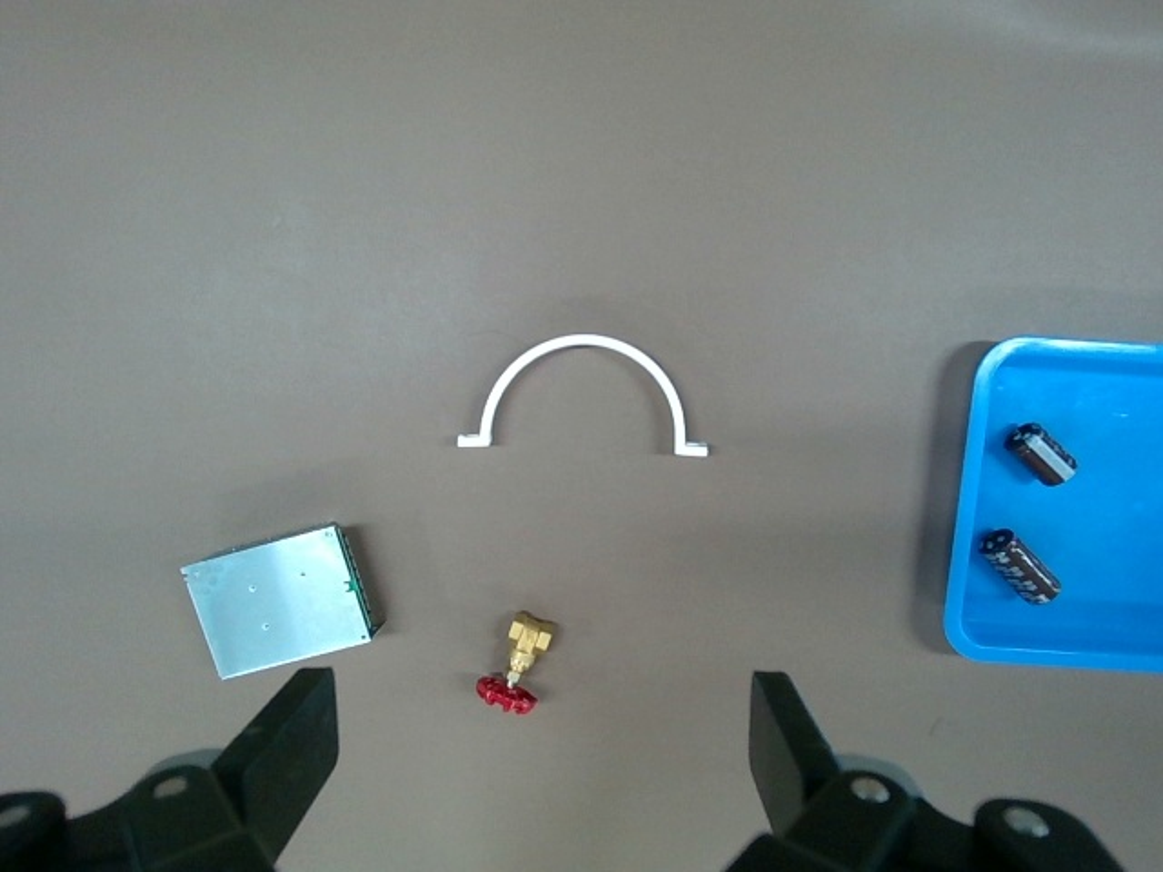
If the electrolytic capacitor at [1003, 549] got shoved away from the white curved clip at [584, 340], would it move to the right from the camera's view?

Yes.

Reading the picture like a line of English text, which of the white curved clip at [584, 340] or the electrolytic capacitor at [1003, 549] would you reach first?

The white curved clip.

